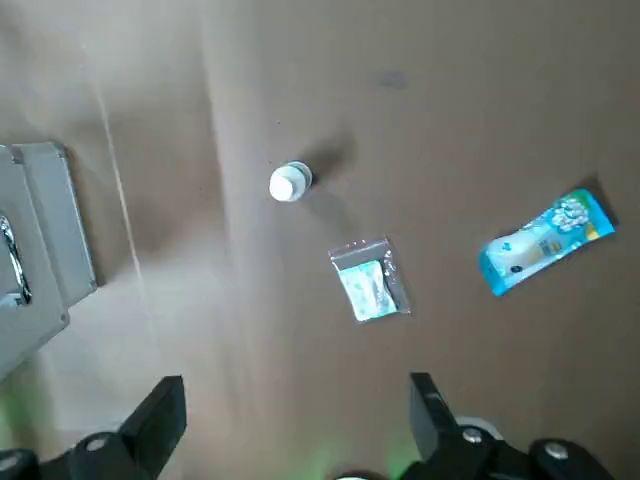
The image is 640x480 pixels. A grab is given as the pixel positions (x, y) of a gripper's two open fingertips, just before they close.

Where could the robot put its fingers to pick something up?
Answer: [[273, 162], [304, 203]]

